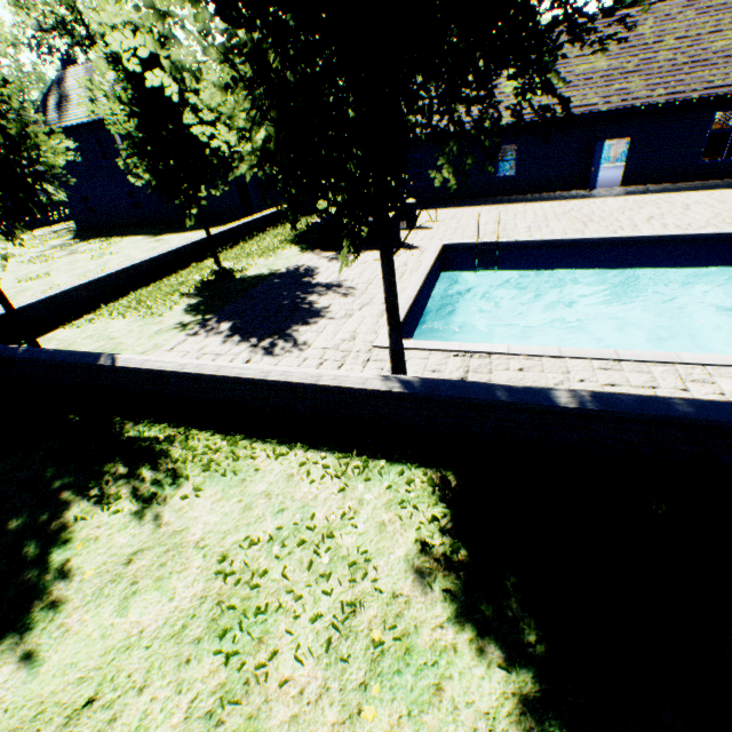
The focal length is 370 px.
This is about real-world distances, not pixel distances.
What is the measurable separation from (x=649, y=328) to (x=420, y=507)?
10470 mm

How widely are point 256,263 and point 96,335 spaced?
6.21 meters

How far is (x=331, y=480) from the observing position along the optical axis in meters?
4.52

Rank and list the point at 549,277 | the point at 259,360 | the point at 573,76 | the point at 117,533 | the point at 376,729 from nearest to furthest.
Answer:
the point at 376,729, the point at 117,533, the point at 259,360, the point at 549,277, the point at 573,76

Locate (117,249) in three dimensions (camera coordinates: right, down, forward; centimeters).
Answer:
(-1390, -649, 2045)

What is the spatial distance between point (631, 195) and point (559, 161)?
405 centimetres

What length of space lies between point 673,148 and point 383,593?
23668 mm

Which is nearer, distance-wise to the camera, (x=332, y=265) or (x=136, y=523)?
(x=136, y=523)

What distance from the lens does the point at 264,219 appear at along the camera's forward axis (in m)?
20.1

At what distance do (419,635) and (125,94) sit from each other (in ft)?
49.0

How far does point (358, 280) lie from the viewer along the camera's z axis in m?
11.0

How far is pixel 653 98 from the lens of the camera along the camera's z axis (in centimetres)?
1670

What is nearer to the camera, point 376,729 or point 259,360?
point 376,729

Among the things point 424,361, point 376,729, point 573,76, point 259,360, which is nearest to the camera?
point 376,729

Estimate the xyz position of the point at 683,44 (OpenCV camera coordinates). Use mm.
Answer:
(14918, -15133, 17203)

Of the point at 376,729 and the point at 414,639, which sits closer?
the point at 376,729

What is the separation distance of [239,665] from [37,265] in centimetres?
2409

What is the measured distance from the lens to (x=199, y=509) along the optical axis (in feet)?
14.4

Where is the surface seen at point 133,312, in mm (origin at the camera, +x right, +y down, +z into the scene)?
(-6851, -1566, 10773)

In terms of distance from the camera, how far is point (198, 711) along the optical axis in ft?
9.05

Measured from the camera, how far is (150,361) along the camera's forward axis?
6.04m

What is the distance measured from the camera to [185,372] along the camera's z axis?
226 inches

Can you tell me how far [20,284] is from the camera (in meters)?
15.9
